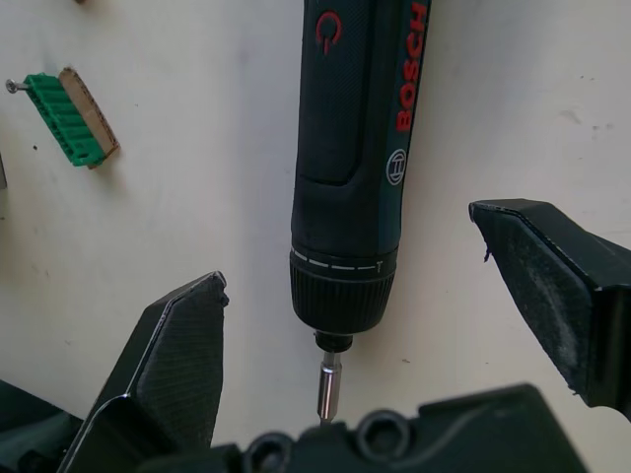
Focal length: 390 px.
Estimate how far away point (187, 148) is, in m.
0.169
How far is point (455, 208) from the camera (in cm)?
13.4
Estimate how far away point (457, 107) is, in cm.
12.5
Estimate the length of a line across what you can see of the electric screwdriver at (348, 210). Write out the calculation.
Physical size ≈ 3.5 cm
Edges: (292, 207), (401, 213)
Size in the image = √((401 − 292)² + (213 − 207)²) = 109 px
